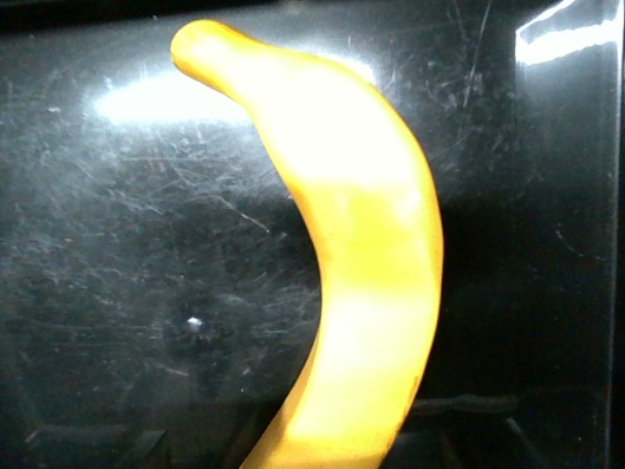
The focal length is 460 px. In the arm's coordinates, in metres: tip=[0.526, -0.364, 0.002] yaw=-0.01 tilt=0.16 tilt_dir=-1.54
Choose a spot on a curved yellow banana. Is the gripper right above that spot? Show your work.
Curved yellow banana: at (347, 157)
Spot straight below the gripper: (308, 439)
Error right in the picture ~ 0.014 m
Error up in the picture ~ 0.098 m
Picture right, in the arm's axes = (cos(yaw), sin(yaw)) = (cos(-0.01), sin(-0.01)) = (1.000, -0.010)
Picture up, in the arm's axes = (-sin(yaw), cos(yaw)) = (0.010, 1.000)
Move = error right * picture right + error up * picture up = 0.014 * (1.000, -0.010) + 0.098 * (0.010, 1.000) = (0.015, 0.098) m
New position = tip + move = (0.526, -0.364) + (0.015, 0.098) = (0.541, -0.266) m
Distance to move = sqrt(0.015**2 + 0.098**2) = 0.099 m
Lined up (within 0.02 m)? 0.099 >= 0.02, so no
